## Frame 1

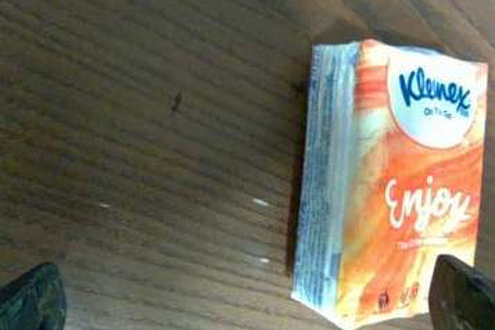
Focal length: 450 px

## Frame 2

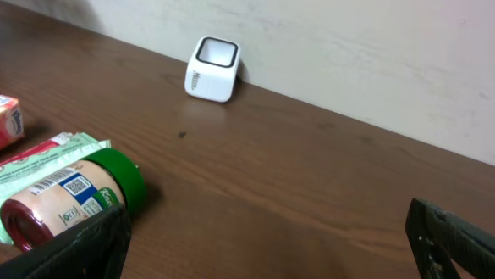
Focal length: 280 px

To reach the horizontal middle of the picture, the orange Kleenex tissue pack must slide right.
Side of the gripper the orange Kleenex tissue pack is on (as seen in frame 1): right
